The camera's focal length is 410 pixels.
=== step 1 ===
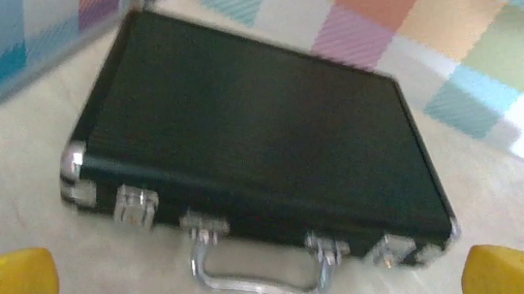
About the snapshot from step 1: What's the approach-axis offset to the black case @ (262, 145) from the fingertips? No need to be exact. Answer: 0.20 m
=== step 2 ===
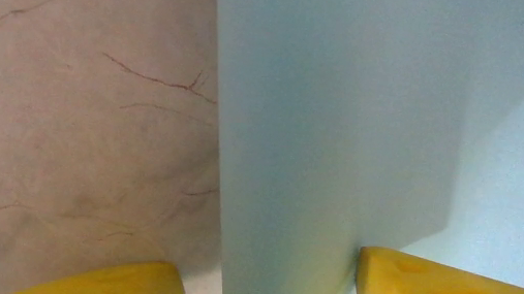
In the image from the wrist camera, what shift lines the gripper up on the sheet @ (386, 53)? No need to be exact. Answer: 0.03 m right / 0.05 m up
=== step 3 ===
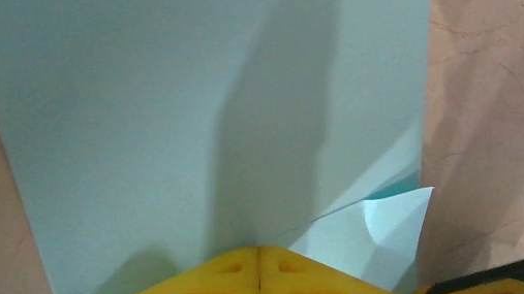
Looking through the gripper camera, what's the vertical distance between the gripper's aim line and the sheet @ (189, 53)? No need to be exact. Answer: 0.05 m up
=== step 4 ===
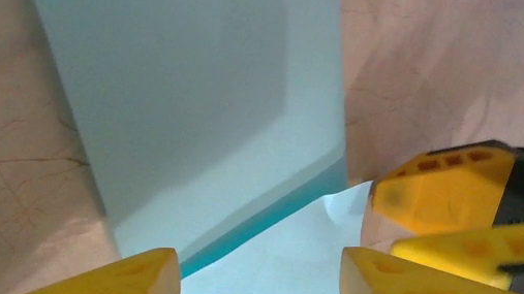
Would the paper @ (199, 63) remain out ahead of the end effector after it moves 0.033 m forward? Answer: yes
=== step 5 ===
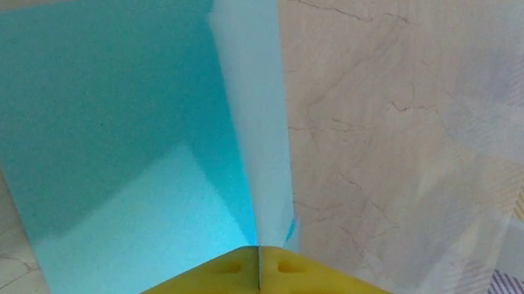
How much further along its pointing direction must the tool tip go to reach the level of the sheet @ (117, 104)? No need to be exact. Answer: 0.03 m
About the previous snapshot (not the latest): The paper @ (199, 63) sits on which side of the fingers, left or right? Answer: left
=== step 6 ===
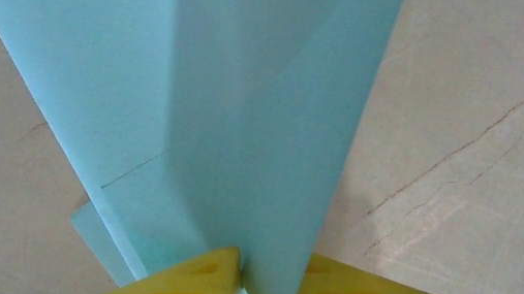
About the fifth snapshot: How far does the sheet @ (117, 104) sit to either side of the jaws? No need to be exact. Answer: 0.04 m left
